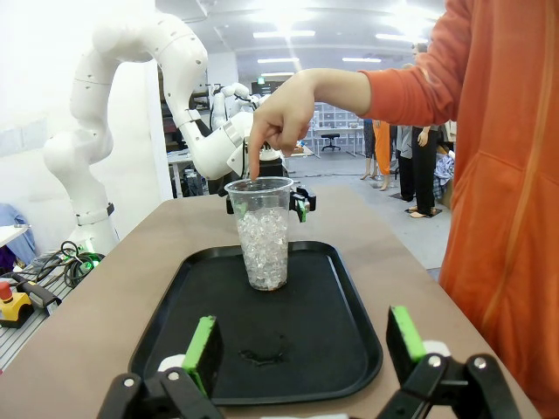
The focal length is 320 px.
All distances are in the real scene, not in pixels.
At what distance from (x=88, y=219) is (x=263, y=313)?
64.7 cm

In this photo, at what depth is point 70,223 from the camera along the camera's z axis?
1945mm

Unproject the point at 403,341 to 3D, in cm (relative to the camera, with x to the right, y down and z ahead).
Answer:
(5.1, 4.8, 11.2)

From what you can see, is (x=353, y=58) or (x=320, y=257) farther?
(x=353, y=58)

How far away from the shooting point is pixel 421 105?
410 mm

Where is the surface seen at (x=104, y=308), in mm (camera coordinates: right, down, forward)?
(-247, 130, 408)

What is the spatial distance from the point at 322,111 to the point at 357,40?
1458mm

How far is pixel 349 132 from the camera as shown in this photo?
5619 millimetres

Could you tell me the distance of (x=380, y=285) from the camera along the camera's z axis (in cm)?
40.3

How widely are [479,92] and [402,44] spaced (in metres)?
5.679

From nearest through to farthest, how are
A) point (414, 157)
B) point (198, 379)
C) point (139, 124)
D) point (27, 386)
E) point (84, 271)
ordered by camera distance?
point (198, 379) < point (27, 386) < point (84, 271) < point (139, 124) < point (414, 157)

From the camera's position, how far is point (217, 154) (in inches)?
25.34

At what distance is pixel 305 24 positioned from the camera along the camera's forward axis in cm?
401.2

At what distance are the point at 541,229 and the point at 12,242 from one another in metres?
2.679

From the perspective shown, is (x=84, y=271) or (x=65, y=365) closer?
(x=65, y=365)

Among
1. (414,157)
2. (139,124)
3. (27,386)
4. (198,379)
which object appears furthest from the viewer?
(414,157)

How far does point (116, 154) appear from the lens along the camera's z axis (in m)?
1.750

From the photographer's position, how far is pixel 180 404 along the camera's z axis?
8.3 centimetres

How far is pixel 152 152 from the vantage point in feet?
5.856

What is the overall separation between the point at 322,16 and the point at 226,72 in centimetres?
215.4

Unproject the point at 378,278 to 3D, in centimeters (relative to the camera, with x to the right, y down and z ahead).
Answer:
(14.5, 8.1, 42.1)

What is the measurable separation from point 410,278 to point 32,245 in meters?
2.498
